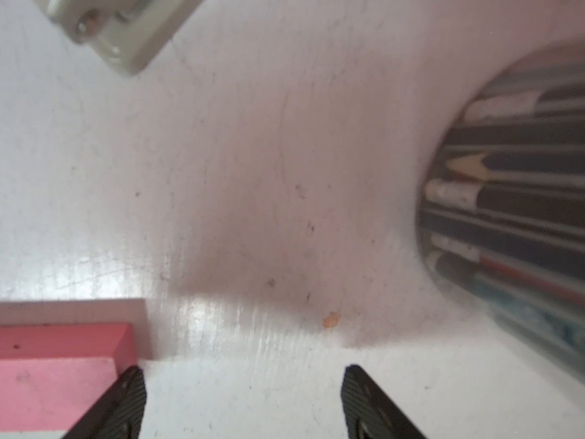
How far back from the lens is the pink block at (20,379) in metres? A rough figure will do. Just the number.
0.07

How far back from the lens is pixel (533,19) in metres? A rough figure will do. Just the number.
0.09

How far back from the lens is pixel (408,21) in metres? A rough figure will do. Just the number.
0.08

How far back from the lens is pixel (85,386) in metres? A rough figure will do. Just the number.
0.08

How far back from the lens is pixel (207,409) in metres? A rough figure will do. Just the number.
0.11

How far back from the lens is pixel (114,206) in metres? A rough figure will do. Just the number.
0.08

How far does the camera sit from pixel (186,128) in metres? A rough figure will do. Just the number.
0.08

